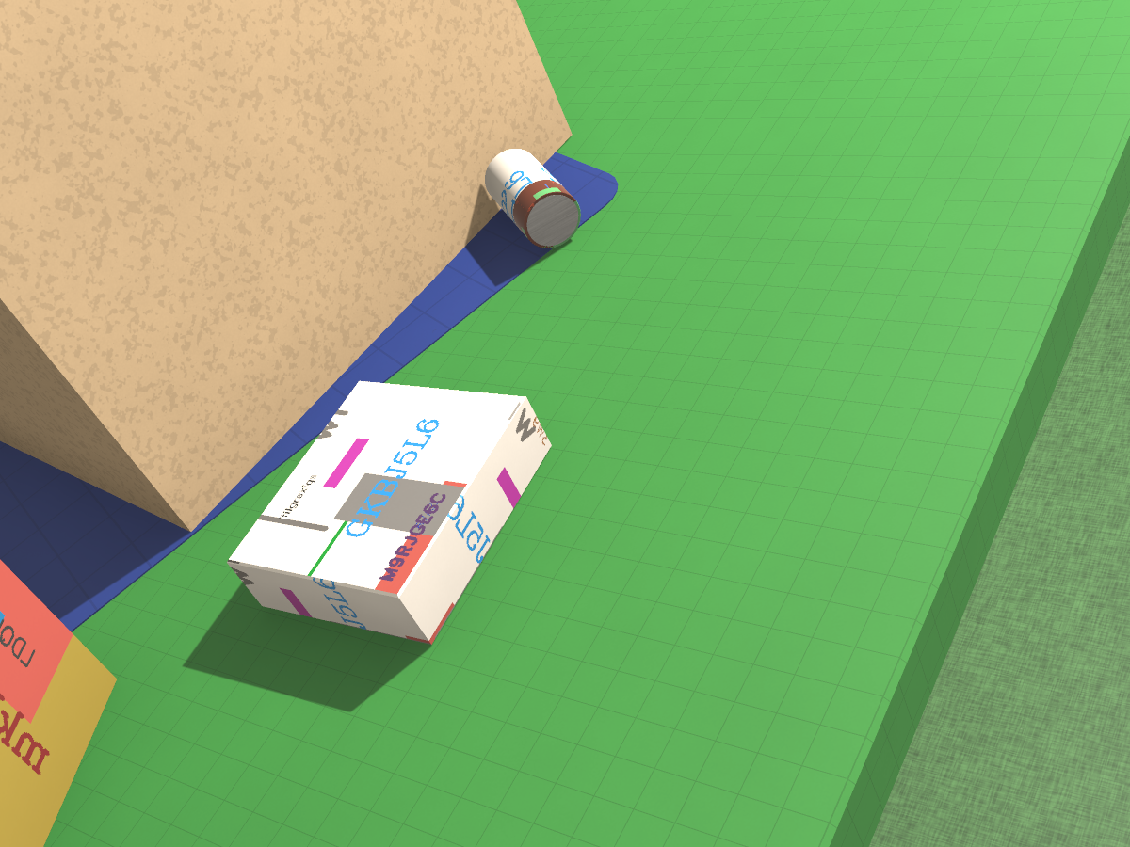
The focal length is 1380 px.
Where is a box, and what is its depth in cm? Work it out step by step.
Position in the image: (393, 507)
Endpoints: (320, 618), (457, 391)
Apparent size = sqrt((457 - 320)**2 + (618 - 391)**2) = 265 px
Actual size ~ 9.4 cm
Distance from the camera = focal length * actual size / apparent size = 1380 * 9.4 / 265 = 49.0 cm
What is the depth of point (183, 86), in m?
0.496
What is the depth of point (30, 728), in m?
0.452
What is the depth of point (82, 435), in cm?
53.4
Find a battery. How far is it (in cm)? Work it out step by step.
Position in the image: (532, 198)
Endpoints: (511, 218), (553, 178)
Apparent size = sqrt((553 - 511)**2 + (218 - 178)**2) = 58 px
Actual size ~ 2.5 cm
Distance from the camera = focal length * actual size / apparent size = 1380 * 2.5 / 58 = 59.5 cm
